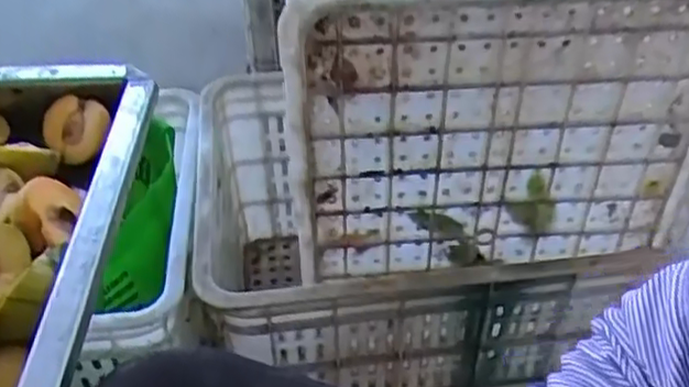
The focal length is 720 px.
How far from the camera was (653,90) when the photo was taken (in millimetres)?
538

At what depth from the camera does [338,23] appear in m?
0.494

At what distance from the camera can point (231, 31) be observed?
1196mm

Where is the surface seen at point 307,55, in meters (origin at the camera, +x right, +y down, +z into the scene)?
(-0.026, -0.098, 0.516)

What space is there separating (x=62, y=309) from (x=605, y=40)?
392 millimetres

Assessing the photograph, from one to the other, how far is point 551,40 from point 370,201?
0.198m

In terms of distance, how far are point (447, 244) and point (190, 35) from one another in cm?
76.9

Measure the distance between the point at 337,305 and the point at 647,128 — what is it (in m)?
0.287

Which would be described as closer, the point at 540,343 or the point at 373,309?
the point at 373,309

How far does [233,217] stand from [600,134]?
0.459 metres

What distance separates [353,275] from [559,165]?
209 millimetres

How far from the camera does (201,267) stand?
0.619 metres

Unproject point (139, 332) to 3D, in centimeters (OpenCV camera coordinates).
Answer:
(-17.1, 11.6, 60.5)

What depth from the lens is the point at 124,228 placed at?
26.79 inches

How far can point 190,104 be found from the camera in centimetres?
79.7

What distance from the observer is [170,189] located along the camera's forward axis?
28.39 inches

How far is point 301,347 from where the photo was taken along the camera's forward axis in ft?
2.191

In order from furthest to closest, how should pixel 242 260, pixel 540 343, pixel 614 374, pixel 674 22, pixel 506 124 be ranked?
pixel 242 260 → pixel 540 343 → pixel 506 124 → pixel 674 22 → pixel 614 374

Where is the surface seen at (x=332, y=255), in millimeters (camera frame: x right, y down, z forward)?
(-10, 56, 650)

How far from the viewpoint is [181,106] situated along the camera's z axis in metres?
0.793

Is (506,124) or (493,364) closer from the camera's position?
(506,124)

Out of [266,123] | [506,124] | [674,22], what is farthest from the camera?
[266,123]
